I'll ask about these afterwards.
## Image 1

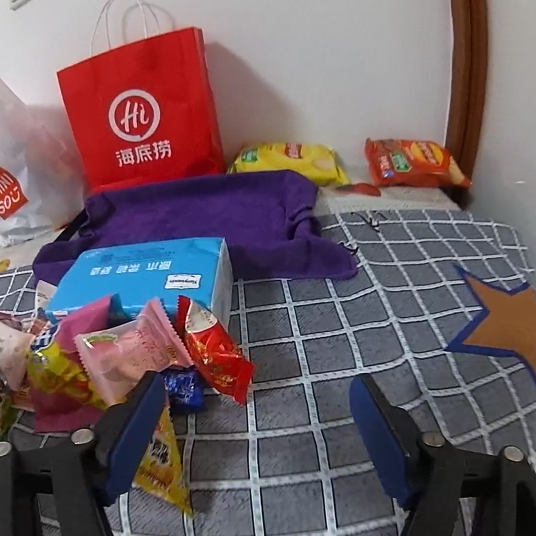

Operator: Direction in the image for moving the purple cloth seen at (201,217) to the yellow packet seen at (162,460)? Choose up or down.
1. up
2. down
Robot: 2. down
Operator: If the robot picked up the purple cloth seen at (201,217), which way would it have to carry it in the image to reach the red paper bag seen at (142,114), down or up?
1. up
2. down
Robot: 1. up
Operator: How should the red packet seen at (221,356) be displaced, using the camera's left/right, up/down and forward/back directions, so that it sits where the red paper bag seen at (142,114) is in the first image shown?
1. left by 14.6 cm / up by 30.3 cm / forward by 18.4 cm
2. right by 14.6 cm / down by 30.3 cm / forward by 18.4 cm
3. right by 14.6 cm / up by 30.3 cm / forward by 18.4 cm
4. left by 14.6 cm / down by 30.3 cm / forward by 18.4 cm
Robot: 1. left by 14.6 cm / up by 30.3 cm / forward by 18.4 cm
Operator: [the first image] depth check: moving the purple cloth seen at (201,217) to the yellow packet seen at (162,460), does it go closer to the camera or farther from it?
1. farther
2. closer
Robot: 2. closer
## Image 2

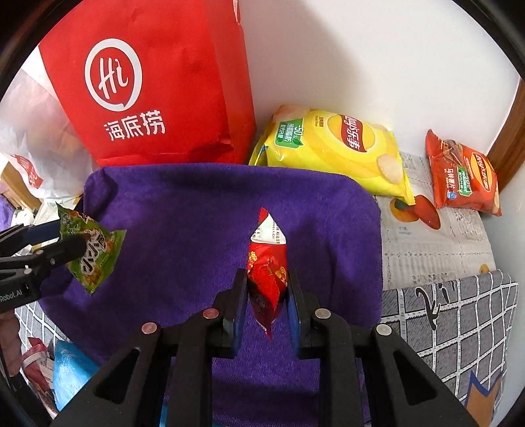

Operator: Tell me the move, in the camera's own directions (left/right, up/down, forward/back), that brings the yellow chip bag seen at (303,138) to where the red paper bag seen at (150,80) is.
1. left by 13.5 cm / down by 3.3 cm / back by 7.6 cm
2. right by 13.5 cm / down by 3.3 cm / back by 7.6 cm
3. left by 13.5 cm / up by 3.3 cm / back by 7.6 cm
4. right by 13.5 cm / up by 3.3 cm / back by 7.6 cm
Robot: 3. left by 13.5 cm / up by 3.3 cm / back by 7.6 cm
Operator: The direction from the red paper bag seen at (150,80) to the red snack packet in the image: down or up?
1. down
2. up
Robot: 1. down
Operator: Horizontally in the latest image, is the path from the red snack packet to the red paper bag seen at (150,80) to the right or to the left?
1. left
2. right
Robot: 1. left
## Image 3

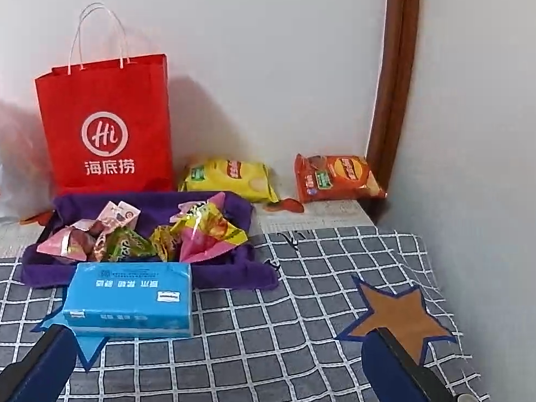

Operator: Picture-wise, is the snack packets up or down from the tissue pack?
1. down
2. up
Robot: 2. up
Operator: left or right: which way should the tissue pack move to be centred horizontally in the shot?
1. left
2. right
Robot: 2. right
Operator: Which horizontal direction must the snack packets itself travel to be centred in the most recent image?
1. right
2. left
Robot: 1. right
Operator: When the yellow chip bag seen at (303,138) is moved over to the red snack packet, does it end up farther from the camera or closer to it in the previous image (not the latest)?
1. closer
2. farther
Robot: 1. closer
